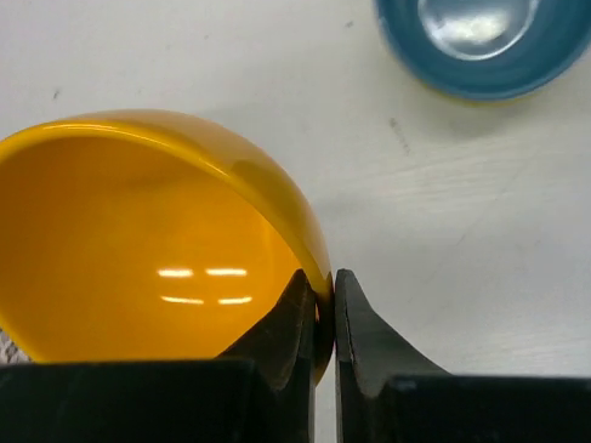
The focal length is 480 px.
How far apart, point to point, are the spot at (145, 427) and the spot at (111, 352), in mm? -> Around 157mm, point to point.
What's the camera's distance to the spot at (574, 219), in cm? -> 30.6cm or so.
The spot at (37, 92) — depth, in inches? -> Around 16.7in.
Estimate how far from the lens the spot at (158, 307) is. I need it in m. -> The camera is 0.187m from the spot at (158, 307).
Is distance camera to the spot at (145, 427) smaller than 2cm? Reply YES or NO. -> NO
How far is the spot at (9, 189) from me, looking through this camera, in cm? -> Close to 14.3cm.
